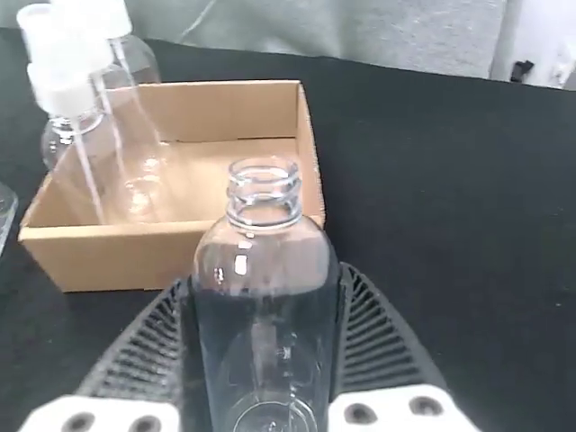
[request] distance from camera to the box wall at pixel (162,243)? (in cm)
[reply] 21.5 cm
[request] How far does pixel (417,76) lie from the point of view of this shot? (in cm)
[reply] 39.1 cm
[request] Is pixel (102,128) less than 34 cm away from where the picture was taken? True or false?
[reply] True
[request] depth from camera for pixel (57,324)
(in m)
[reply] 0.228 m
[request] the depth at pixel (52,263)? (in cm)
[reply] 22.2 cm
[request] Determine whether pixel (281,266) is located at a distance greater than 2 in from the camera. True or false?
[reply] True
